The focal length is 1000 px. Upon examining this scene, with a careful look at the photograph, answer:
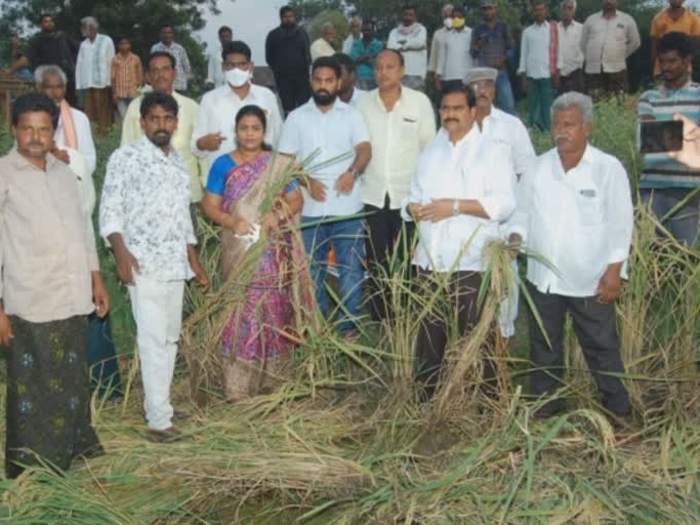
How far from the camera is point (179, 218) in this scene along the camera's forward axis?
4.21 m

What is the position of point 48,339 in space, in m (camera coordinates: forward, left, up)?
(3.72, 1.12, -0.29)

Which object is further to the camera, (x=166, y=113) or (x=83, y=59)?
(x=83, y=59)

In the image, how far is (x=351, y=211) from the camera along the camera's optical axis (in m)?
5.38

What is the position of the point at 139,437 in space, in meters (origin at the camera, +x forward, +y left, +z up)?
(4.20, 0.88, -0.73)

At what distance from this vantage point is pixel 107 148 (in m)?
9.88

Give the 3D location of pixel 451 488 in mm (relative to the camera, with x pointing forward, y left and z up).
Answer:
(3342, -338, -753)

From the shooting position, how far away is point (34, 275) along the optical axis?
3659mm

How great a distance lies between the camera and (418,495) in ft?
10.8

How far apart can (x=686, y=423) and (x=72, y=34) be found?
712 inches

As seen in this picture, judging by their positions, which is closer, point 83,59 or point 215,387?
point 215,387

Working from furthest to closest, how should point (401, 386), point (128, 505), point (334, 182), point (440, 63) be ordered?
1. point (440, 63)
2. point (334, 182)
3. point (401, 386)
4. point (128, 505)

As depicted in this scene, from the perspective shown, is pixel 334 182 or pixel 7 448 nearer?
pixel 7 448

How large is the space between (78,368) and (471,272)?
1.69m

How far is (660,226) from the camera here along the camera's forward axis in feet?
13.9

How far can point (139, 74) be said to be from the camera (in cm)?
1172

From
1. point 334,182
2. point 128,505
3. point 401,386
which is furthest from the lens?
point 334,182

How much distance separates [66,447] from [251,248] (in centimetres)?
120

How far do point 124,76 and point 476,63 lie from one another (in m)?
4.05

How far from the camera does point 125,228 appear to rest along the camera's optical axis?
163 inches

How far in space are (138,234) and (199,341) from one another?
2.32ft

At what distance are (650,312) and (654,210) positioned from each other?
34.6 inches

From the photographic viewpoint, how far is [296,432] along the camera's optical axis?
401 centimetres
